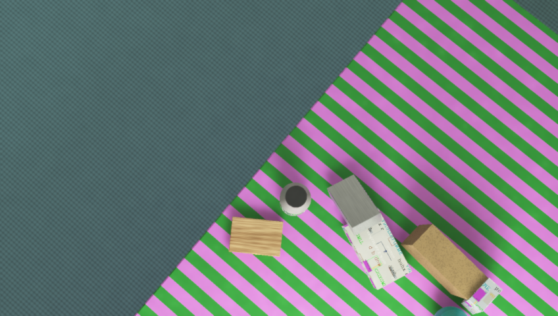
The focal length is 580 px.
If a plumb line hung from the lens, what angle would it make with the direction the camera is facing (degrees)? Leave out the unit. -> 8
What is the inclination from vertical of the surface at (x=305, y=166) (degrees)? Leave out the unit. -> 90
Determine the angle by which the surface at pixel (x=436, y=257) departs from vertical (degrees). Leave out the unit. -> 90
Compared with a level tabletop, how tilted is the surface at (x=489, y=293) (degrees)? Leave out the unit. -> 14
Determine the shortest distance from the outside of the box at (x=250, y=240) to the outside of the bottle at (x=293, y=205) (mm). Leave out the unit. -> 13
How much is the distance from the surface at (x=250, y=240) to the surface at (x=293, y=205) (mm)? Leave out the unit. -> 135
